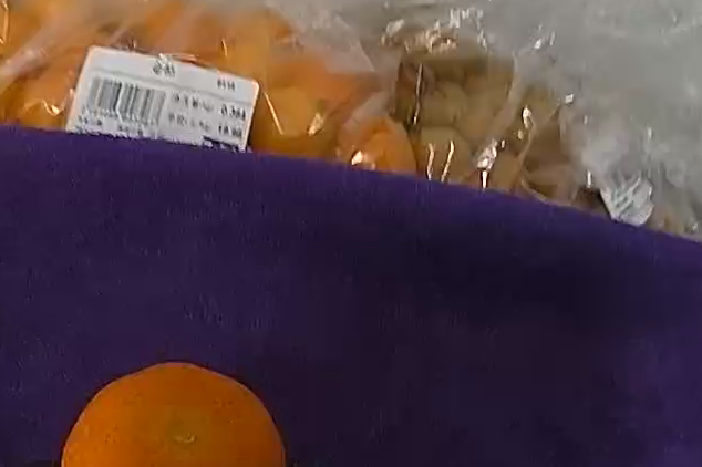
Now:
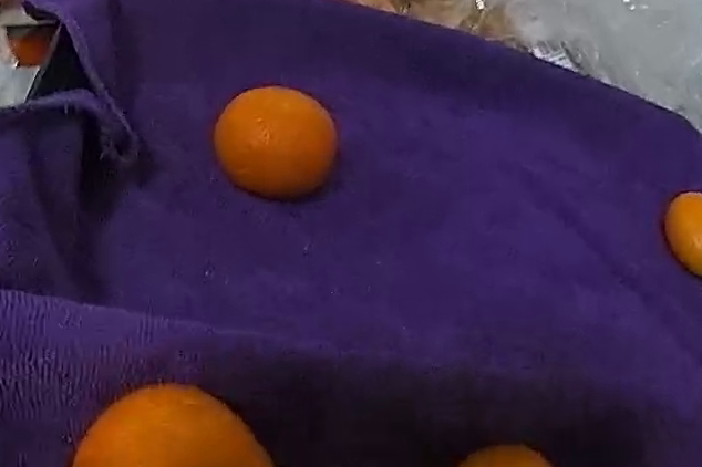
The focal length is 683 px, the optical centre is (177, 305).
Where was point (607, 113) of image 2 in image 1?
[689, 288]
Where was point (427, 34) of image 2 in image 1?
[446, 208]
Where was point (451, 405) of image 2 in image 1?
out of view
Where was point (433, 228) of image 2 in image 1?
out of view
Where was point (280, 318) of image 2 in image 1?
out of view
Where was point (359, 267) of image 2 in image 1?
out of view
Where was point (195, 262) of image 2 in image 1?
out of view
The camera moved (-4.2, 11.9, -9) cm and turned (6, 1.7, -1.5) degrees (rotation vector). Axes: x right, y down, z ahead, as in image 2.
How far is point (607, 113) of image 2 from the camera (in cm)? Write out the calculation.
Match in image 1: (689, 288)
Lens distortion: too large to triangulate
Depth ≈ 29.2 cm
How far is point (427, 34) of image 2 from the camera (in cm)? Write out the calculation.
Match in image 1: (446, 208)
Lens distortion: too large to triangulate
Depth ≈ 28.2 cm
